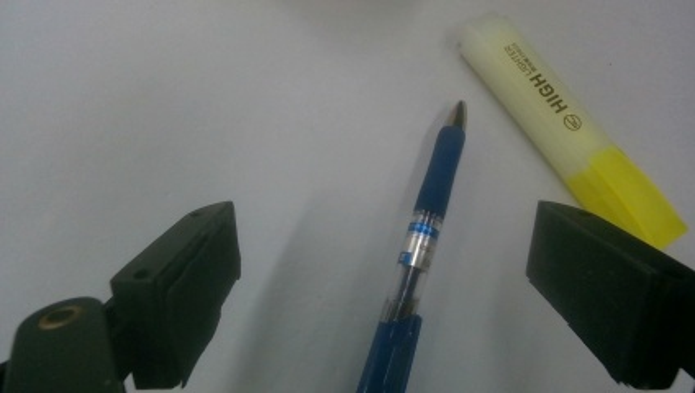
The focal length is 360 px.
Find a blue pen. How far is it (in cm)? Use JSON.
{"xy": [392, 351], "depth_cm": 11.9}
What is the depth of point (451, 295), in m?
0.137
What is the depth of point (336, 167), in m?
0.150
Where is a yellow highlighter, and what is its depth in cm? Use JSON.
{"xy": [613, 190], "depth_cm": 13.0}
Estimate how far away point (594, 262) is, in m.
0.074
